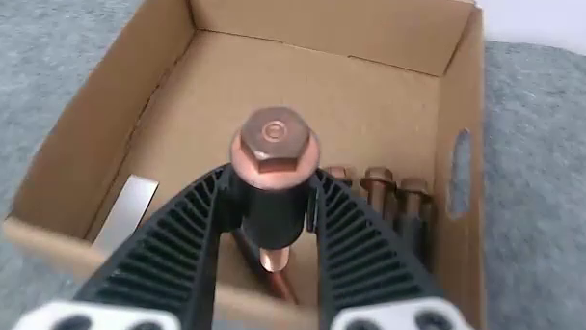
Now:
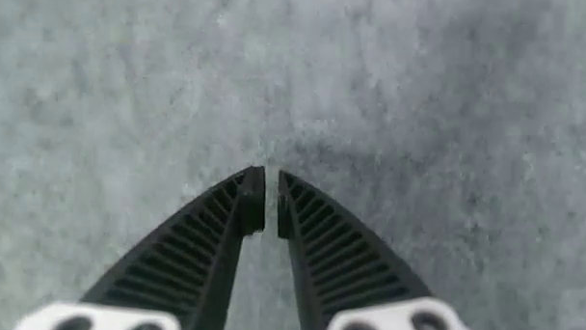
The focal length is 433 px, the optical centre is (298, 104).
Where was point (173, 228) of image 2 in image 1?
on the gripper
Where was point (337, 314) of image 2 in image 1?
on the gripper
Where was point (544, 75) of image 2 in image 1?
out of view
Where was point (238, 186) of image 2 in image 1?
on the gripper
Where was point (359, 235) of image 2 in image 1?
on the gripper
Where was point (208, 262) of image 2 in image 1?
on the gripper
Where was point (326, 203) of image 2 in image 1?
on the gripper
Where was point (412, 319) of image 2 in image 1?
on the gripper
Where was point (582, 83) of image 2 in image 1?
out of view
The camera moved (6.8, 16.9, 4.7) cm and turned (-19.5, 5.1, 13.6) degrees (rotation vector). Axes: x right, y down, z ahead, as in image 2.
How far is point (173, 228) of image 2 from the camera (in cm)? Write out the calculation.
Match in image 1: it moves with the camera, so can't triangulate
Depth ~ 10.1 cm
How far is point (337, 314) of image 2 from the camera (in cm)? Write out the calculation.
Match in image 1: it moves with the camera, so can't triangulate
Depth ~ 7.9 cm
